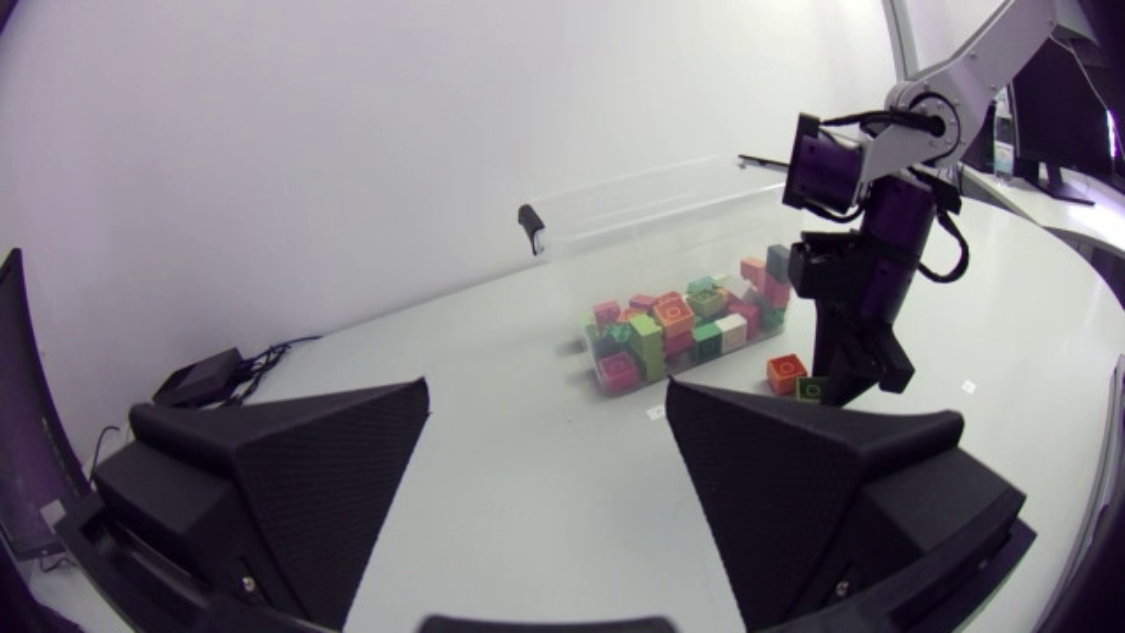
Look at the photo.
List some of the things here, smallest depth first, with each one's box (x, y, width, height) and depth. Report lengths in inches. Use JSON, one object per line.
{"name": "green toy block", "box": [795, 376, 33, 27], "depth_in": 11.5}
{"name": "red toy block", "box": [766, 355, 41, 41], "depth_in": 12.5}
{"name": "clear plastic box", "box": [531, 158, 269, 236], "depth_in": 12.9}
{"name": "red toy block", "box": [592, 301, 29, 26], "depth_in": 13.3}
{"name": "red toy block", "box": [740, 257, 26, 33], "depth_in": 13.7}
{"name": "red toy block", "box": [654, 295, 40, 44], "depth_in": 13.9}
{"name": "green toy block", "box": [687, 290, 39, 30], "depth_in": 13.9}
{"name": "green toy block", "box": [628, 315, 35, 42], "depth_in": 14.0}
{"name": "red toy block", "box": [761, 274, 30, 35], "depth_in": 14.4}
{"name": "red toy block", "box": [664, 331, 29, 26], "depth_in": 14.5}
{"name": "red toy block", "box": [598, 352, 42, 40], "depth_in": 14.5}
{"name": "red toy block", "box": [728, 299, 33, 42], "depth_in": 14.6}
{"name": "green toy block", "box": [693, 324, 29, 38], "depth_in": 14.7}
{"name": "green toy block", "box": [759, 308, 27, 23], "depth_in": 15.0}

